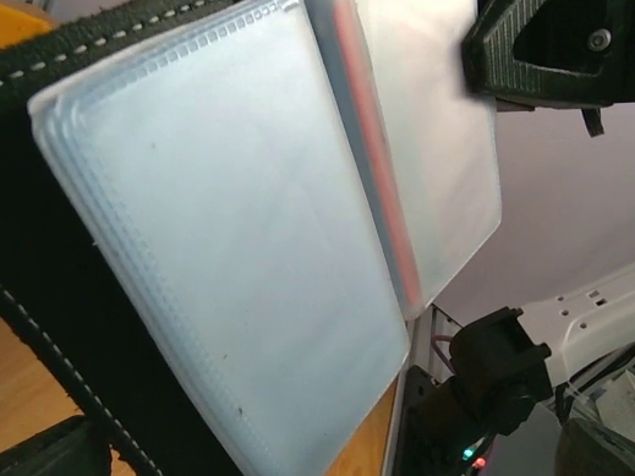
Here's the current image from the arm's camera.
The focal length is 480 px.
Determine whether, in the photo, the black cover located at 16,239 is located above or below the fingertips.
above
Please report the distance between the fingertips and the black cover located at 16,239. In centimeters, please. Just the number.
6.6
